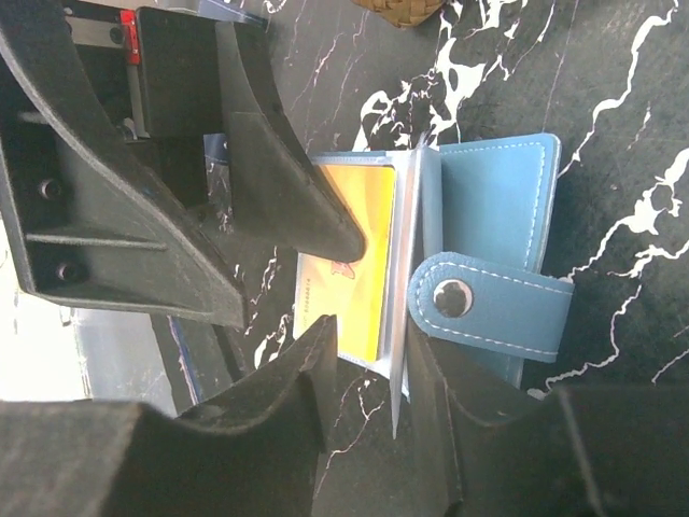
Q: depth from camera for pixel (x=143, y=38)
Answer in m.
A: 0.188 metres.
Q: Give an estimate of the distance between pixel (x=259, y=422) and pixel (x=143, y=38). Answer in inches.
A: 7.0 inches.
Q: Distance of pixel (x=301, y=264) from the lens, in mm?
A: 233 millimetres.
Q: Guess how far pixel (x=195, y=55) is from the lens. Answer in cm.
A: 20.8 centimetres.
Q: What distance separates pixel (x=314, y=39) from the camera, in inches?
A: 10.6 inches.
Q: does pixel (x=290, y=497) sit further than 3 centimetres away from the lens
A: Yes.
